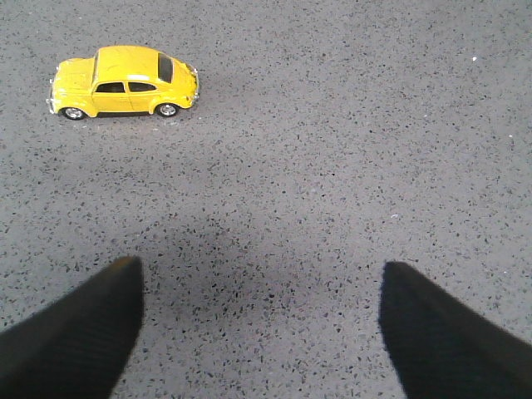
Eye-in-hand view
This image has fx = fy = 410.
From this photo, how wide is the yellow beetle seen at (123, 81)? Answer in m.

0.048 m

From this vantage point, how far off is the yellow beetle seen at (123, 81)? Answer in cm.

29.2 cm

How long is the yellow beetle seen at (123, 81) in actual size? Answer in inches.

4.2 in

